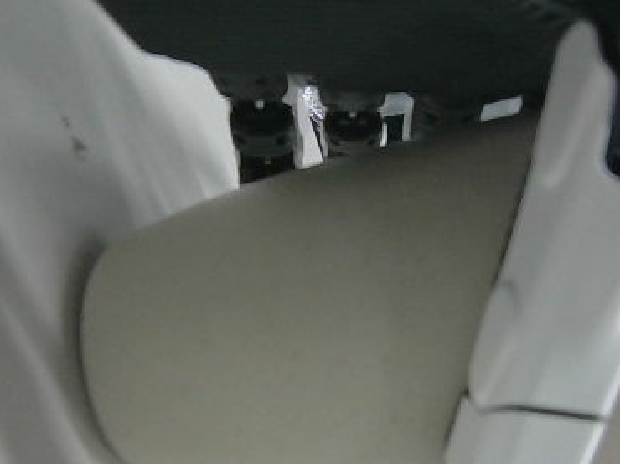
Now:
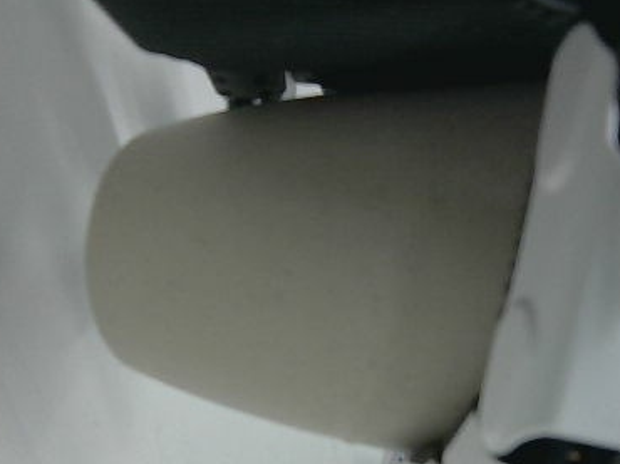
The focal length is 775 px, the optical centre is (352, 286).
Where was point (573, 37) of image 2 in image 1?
on the gripper
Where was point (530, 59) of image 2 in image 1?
on the gripper
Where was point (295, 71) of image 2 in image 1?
on the gripper
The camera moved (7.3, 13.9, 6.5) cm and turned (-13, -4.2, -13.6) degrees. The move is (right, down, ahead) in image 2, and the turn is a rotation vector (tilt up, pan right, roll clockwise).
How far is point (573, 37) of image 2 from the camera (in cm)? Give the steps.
In image 1: it moves with the camera, so can't triangulate
Estimated depth: about 7.8 cm
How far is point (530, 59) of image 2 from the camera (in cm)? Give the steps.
In image 1: it moves with the camera, so can't triangulate
Estimated depth: about 9.7 cm
